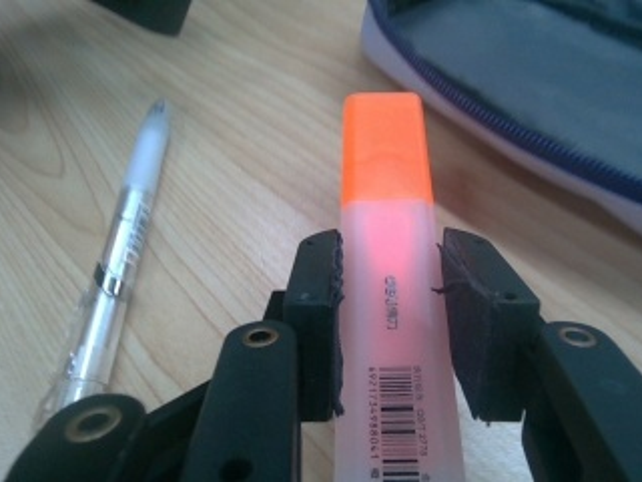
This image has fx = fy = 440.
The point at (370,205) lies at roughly 9.6cm from the camera.
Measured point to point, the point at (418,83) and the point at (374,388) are 11.5cm apart.
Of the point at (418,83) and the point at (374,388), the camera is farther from the point at (418,83).
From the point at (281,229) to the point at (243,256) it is 1.6cm.
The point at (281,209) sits 15.9cm from the camera.
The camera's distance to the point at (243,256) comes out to 14.9cm.
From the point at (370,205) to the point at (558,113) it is 11.4cm.
